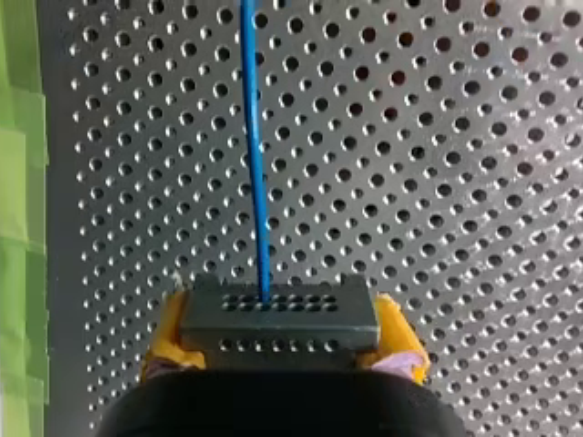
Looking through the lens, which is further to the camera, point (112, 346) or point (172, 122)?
point (112, 346)

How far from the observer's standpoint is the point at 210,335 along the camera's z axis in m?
0.12

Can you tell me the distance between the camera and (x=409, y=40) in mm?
306

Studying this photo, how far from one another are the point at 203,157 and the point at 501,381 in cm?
25.5

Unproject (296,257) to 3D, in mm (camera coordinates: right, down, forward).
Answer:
(3, 26, 367)

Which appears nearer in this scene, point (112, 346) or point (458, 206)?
point (458, 206)

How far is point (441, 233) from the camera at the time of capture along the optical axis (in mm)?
344

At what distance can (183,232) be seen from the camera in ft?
1.22

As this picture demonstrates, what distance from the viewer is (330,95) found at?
31.9cm

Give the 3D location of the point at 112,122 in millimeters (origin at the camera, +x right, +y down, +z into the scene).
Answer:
(-114, -61, 347)

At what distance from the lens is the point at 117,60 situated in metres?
0.33

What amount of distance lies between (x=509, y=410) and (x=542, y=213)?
15.0 cm

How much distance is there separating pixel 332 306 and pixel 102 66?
0.27 metres

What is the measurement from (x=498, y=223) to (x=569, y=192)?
0.04 meters

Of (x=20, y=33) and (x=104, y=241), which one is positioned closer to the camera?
(x=20, y=33)

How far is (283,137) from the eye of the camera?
1.103ft

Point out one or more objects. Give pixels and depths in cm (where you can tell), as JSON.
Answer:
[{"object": "table", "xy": [474, 182], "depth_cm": 32.9}, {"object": "grey connector", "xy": [279, 323], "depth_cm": 11.5}, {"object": "blue cable", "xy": [255, 164]}]

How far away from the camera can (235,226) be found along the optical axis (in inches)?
14.20
